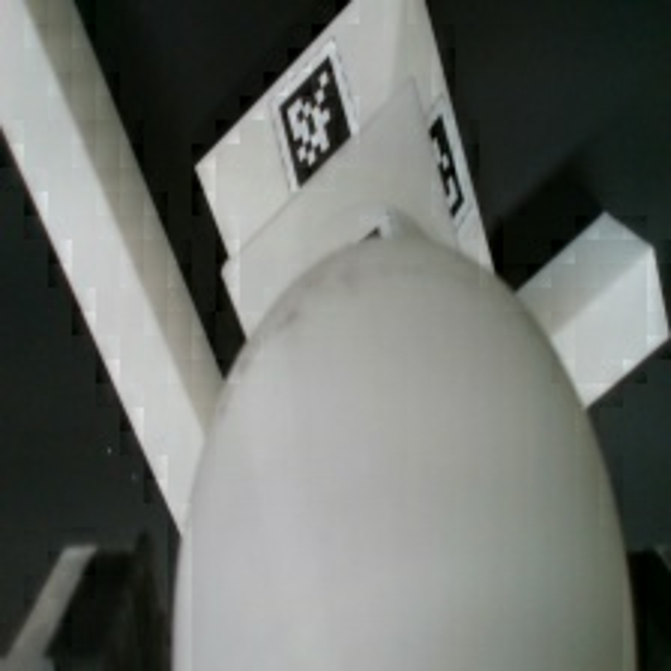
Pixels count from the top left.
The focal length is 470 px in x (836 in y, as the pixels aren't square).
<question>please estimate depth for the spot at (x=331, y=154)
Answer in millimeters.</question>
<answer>155 mm</answer>
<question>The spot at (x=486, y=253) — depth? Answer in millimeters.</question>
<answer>176 mm</answer>
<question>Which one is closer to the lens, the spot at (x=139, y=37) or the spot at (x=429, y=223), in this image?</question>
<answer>the spot at (x=429, y=223)</answer>
